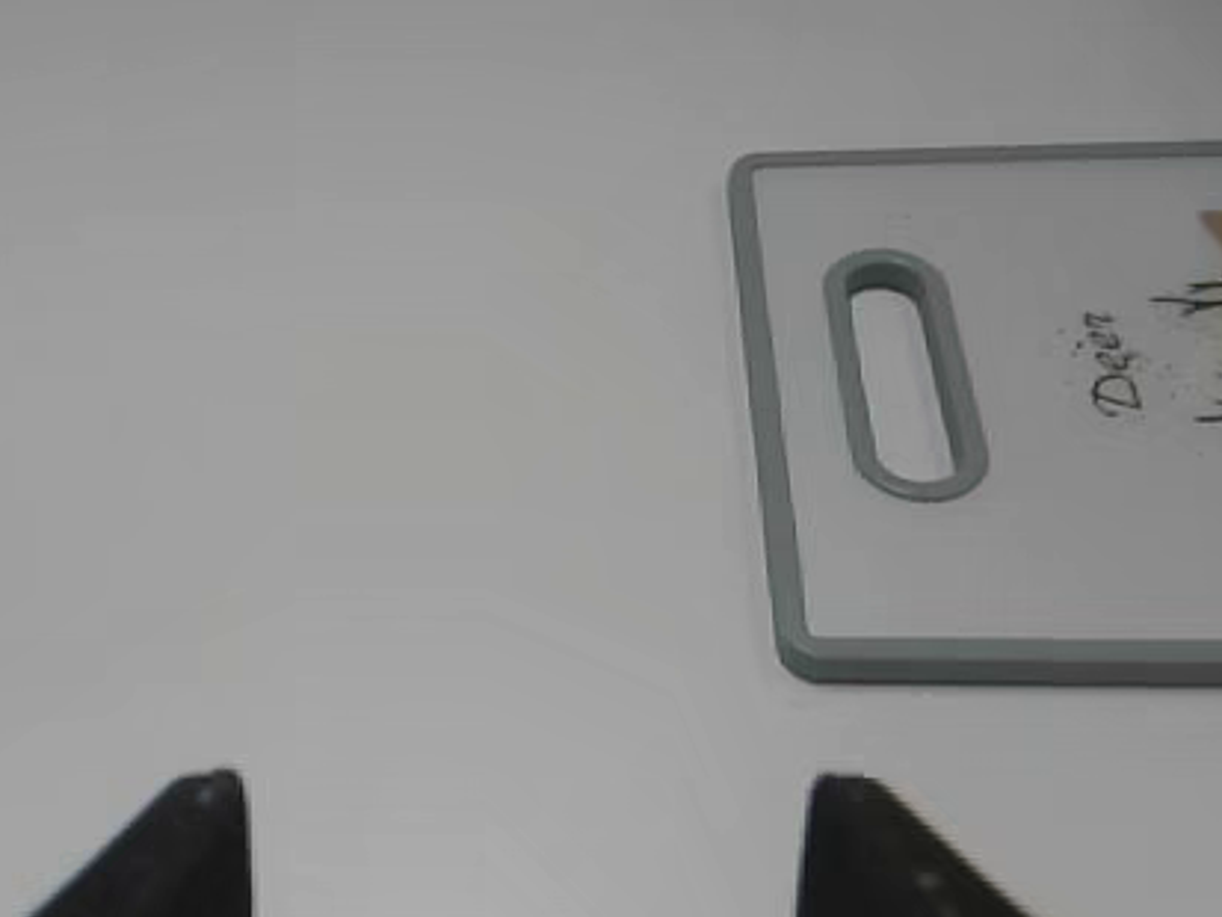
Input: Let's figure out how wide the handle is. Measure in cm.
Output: 4.0 centimeters
